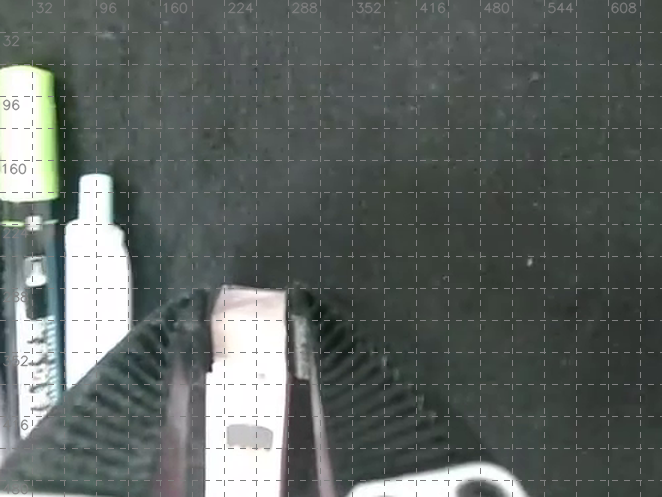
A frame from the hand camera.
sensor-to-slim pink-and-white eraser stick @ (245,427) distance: 124 mm
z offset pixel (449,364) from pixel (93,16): 26 mm
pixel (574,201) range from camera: 131 mm
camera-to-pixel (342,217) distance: 128 mm
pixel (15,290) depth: 115 mm
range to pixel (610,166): 130 mm
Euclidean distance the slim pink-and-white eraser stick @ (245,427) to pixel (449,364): 48 mm
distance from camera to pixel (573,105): 126 mm
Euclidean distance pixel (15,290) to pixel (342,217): 67 mm
